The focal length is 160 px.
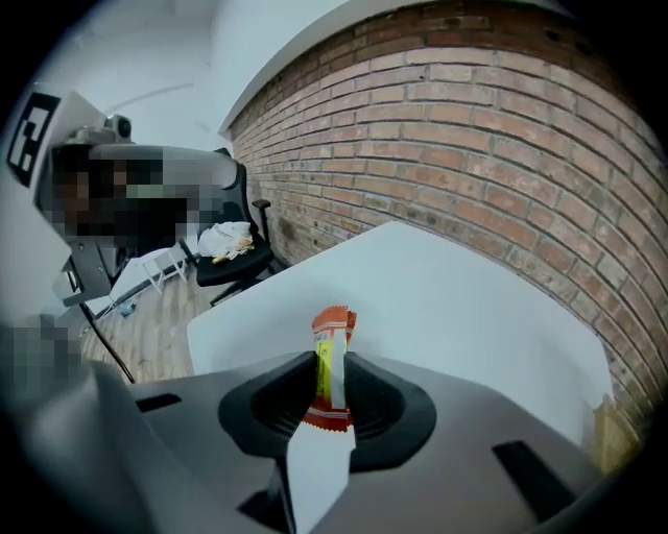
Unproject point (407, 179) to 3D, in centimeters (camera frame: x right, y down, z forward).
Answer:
(22.4, -28.8, 40.1)

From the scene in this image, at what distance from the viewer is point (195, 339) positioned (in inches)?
6.78

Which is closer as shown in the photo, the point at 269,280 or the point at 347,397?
the point at 347,397

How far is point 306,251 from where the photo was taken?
1053 millimetres

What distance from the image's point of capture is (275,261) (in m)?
1.590

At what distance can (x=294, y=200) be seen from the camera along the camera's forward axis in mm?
879

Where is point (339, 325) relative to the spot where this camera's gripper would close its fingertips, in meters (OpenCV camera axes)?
(0.013, -0.016, 0.010)

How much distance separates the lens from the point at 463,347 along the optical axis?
0.538ft

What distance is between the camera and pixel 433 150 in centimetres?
30.7

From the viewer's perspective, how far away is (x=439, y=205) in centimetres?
36.9

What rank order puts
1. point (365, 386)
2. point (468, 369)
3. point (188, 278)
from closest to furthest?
point (365, 386)
point (468, 369)
point (188, 278)

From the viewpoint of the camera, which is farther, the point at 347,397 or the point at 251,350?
the point at 251,350

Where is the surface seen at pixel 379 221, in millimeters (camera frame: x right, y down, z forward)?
(172, -200, 544)

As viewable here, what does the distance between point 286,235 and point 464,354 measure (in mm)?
1211

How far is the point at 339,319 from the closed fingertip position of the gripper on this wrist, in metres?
0.027

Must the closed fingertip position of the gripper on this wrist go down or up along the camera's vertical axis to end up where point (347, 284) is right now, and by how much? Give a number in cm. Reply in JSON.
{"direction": "up", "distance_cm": 4.0}

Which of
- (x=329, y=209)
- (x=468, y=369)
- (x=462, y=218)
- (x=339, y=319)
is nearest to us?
(x=339, y=319)

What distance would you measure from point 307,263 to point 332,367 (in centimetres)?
22.6

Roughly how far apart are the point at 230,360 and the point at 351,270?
0.232 meters

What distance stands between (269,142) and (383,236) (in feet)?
3.289

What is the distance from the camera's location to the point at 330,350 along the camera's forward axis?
0.107 meters

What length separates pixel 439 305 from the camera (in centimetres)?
22.1

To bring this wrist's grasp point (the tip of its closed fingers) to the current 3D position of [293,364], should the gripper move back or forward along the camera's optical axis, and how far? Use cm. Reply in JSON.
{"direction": "back", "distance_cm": 1.9}

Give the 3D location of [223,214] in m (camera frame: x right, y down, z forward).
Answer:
(-0.797, -0.460, 0.986)

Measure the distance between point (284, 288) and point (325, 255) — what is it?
0.118 m

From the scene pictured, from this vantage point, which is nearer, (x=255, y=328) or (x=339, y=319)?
(x=339, y=319)

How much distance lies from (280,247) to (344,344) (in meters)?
1.401
